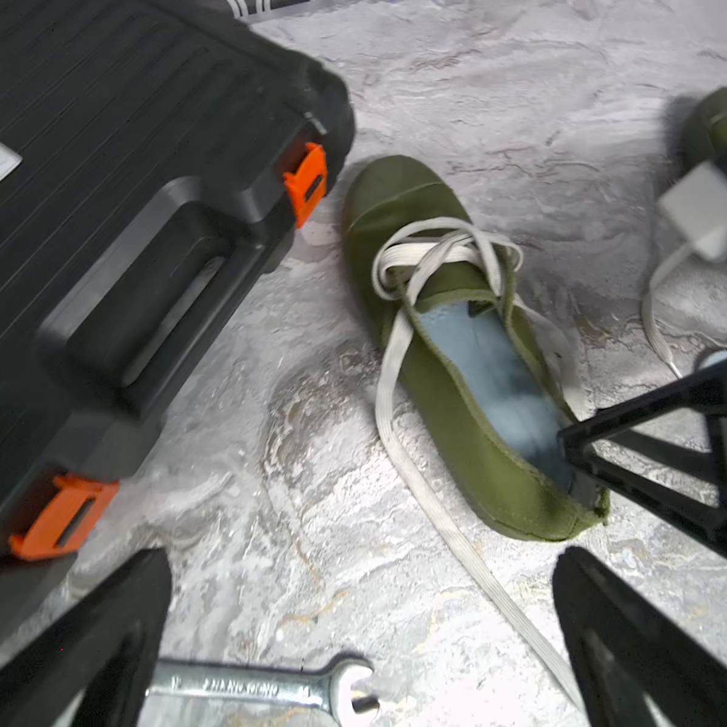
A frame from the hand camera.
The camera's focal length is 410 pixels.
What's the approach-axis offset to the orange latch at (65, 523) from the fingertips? 77 mm.
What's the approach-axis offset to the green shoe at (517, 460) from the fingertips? 112 mm.
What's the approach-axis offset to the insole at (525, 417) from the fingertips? 135 mm.
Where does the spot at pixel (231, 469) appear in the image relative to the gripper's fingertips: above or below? Above.
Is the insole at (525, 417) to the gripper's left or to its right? Right.
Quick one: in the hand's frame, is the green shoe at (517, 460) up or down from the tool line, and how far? 68 mm down.
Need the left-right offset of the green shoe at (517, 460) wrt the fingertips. 85 mm to the right.
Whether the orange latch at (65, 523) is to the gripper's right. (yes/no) No.
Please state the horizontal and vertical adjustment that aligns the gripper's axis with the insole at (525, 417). 95 mm to the right; 57 mm down.
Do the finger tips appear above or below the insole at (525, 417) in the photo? Below.
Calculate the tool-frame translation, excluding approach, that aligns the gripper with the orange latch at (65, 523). 145 mm to the left; 73 mm down.
